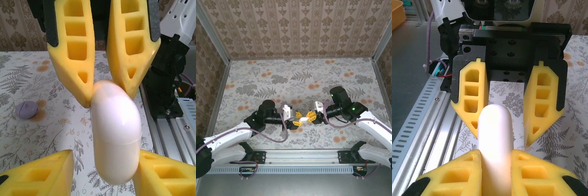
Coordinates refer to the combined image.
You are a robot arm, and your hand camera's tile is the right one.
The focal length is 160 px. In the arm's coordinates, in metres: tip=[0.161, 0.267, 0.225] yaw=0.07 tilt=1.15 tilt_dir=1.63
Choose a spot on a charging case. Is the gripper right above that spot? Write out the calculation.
Charging case: at (494, 130)
Where the gripper would land: (495, 158)
Error right in the image ≈ -0.001 m
Error up in the image ≈ 0.010 m
Image right, in the arm's axes = (cos(yaw), sin(yaw)) = (cos(0.07), sin(0.07)) = (0.998, 0.070)
Image up, in the arm's axes = (-sin(yaw), cos(yaw)) = (-0.070, 0.998)
Move = error right × image right + error up × image up = -0.001 × (0.998, 0.070) + 0.010 × (-0.070, 0.998) = (-0.002, 0.010) m
Goal = tip + move = (0.161, 0.267) + (-0.002, 0.010) = (0.159, 0.277) m
Distance to move = √((-0.002)² + 0.010²) = 0.010 m
Lined up (within 0.02 m)? 0.010 < 0.02, so yes
